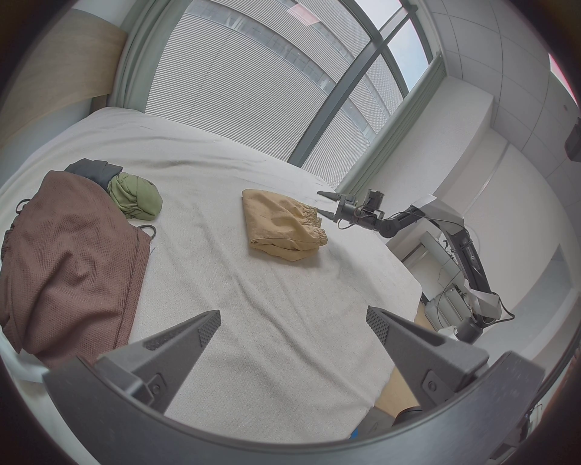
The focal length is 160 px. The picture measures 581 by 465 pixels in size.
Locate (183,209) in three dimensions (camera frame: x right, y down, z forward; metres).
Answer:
(-0.245, -0.052, 0.313)

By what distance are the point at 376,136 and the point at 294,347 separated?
2.147m

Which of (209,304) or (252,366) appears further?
(209,304)

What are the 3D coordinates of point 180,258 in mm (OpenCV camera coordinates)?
(-192, 45, 238)

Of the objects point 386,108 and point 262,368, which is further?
point 386,108

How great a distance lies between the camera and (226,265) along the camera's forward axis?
28.2 centimetres

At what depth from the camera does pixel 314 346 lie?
250 millimetres

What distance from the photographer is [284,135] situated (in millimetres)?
1317

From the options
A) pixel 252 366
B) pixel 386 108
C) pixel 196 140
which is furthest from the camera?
pixel 386 108

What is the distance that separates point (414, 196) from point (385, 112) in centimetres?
108.1

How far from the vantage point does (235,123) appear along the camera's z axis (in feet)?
3.400

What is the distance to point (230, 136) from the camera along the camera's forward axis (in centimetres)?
109.2

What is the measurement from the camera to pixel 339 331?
0.302 m

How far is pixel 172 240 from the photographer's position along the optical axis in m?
0.249

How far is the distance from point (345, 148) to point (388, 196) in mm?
860

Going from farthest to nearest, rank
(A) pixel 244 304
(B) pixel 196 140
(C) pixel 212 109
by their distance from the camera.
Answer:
(C) pixel 212 109 → (B) pixel 196 140 → (A) pixel 244 304

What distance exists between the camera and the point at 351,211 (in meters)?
0.465

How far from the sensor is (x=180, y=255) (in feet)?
0.793

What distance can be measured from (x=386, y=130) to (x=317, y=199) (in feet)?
4.865

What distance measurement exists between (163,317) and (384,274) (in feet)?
2.650

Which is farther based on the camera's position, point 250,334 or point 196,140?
point 196,140

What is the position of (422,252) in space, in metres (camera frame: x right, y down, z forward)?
(1.999, 0.303, 1.923)

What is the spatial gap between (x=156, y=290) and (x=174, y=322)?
54mm
